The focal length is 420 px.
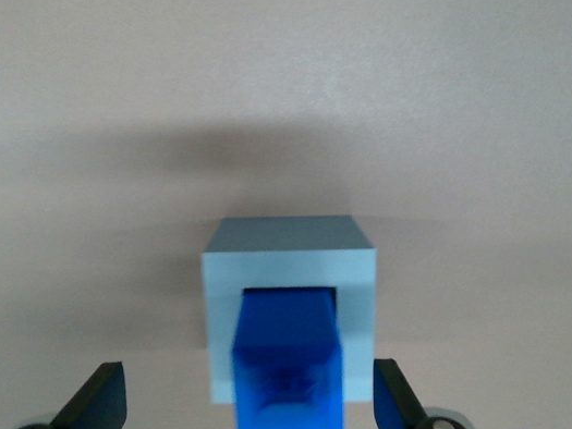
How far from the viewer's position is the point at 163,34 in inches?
10.51

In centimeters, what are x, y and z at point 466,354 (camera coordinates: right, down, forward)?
(13.7, 10.7, 32.0)

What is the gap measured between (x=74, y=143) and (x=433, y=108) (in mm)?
242

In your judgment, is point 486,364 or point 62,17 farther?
point 486,364

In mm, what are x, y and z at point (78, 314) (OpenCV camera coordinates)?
(-154, 74, 307)

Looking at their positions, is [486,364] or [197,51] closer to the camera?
[197,51]

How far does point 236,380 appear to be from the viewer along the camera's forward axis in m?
0.17

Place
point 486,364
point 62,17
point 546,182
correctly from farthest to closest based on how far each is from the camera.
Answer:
point 486,364, point 546,182, point 62,17

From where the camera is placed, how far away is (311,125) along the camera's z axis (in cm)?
28.1

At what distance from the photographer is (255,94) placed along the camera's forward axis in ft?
0.91

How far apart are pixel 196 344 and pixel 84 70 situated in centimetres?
20.8

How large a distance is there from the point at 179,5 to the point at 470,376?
0.34 metres

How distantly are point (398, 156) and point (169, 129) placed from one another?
6.13 inches

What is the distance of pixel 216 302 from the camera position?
221 mm

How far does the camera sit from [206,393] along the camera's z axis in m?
0.32

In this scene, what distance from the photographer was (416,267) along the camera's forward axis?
11.97 inches

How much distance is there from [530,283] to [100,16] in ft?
1.15

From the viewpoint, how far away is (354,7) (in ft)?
0.87

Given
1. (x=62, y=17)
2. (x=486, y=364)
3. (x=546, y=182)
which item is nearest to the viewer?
(x=62, y=17)

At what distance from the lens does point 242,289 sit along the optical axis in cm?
22.0

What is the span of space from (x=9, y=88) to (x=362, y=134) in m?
0.24

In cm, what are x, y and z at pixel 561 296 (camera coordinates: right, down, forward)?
(20.4, 6.1, 31.1)

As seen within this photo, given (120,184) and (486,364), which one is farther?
(486,364)
